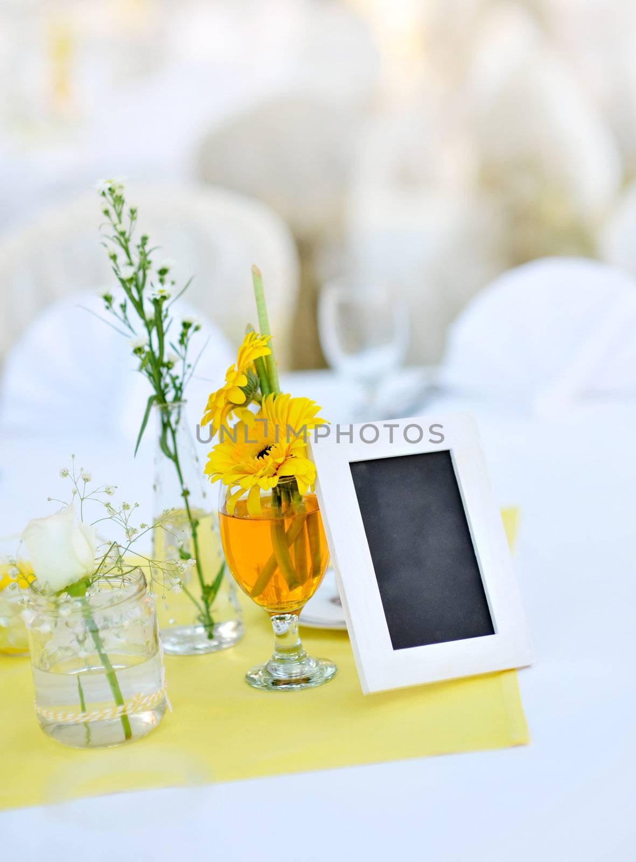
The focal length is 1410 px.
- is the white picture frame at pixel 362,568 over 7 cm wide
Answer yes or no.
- Yes
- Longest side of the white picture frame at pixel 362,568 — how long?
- Roughly 18.8 cm
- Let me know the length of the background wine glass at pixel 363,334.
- Roughly 17.5 cm
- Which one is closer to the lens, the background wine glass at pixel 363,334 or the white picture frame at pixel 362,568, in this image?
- The white picture frame
